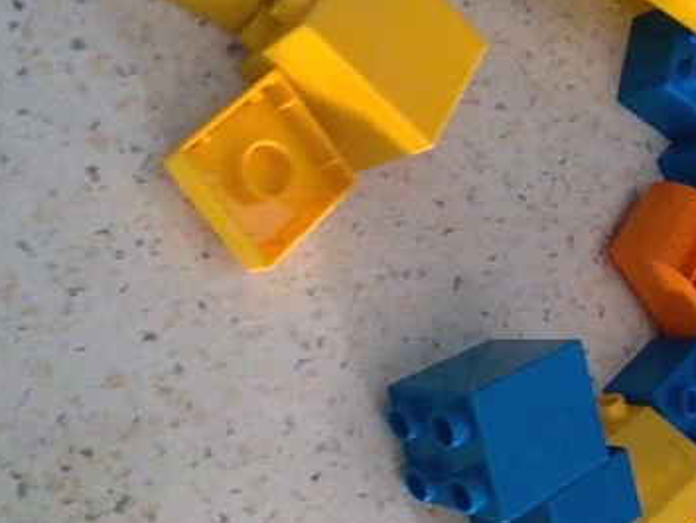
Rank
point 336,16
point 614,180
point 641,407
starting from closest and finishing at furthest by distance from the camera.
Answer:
1. point 336,16
2. point 641,407
3. point 614,180

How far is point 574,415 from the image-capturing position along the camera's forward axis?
184 millimetres

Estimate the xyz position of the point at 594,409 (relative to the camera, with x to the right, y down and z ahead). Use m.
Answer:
(0.061, 0.037, 0.188)

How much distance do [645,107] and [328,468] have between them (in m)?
0.157

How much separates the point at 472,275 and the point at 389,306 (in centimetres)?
3.0

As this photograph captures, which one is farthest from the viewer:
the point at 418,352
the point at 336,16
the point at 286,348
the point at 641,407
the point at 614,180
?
the point at 614,180

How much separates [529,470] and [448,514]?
3.6 centimetres

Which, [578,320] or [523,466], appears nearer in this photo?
[523,466]

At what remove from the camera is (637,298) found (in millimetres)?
250

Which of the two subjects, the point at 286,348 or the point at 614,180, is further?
the point at 614,180

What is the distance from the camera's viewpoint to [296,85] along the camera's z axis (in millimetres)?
171

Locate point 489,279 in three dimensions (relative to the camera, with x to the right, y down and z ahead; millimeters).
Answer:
(40, 5, 216)

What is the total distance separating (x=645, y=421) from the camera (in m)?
0.220

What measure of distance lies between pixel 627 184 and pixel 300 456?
0.473ft

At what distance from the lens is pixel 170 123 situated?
169mm

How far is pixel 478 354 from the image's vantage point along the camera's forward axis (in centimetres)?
19.9

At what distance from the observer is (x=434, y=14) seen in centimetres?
17.0

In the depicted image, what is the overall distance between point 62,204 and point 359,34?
0.227ft

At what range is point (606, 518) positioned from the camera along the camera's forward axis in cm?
18.8

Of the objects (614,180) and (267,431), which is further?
(614,180)

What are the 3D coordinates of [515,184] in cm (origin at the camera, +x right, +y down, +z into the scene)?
(4.8, -2.2, 22.4)

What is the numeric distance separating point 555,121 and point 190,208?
0.121m

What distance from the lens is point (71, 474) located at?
0.150 metres
